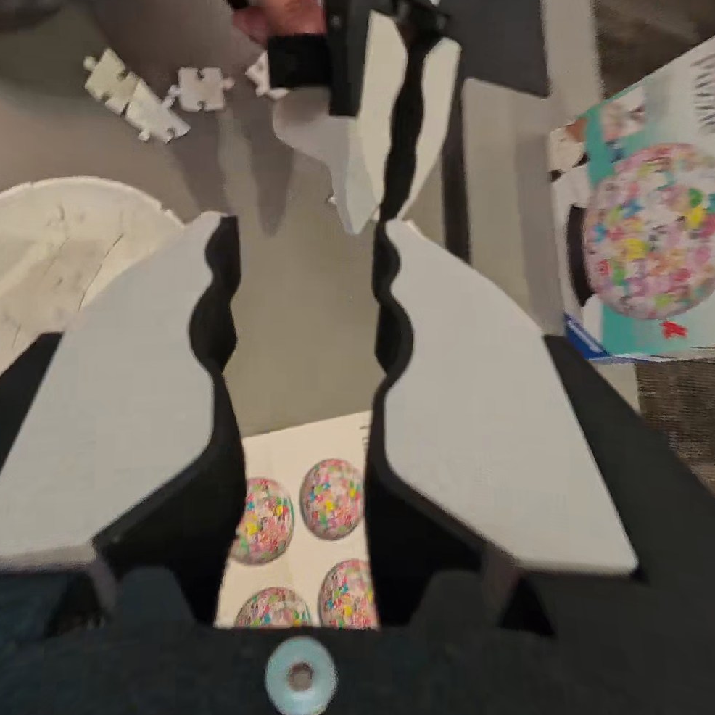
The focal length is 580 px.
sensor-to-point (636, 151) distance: 41.6 centimeters.
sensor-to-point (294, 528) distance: 35.5 centimeters.
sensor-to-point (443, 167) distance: 43.4 centimeters.
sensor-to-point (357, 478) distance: 37.8 centimeters.
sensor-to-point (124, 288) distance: 9.7 centimeters.
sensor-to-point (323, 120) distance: 23.7 centimeters.
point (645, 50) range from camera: 166.5 centimeters.
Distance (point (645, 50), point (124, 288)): 200.4 centimeters.
